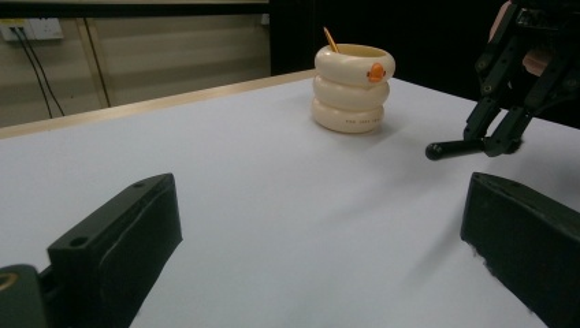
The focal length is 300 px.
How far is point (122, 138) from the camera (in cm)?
34.7
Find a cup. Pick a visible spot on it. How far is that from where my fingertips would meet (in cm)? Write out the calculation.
Where the fingertips would meet: pixel (317, 181), depth: about 11.2 cm
Cup: pixel (354, 70), depth: about 34.4 cm
Ahead = object depth - fingertip depth = 34.4 - 11.2 = 23.2 cm
Right of the fingertips: about 6.7 cm
Down from the fingertips: about -11.6 cm
Distance = sqrt(ahead^2 + right^2 + down^2) = sqrt(23.2^2 + 6.7^2 + (-11.6)^2) = 26.8 cm
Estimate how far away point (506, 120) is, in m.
0.220
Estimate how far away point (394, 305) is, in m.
0.187
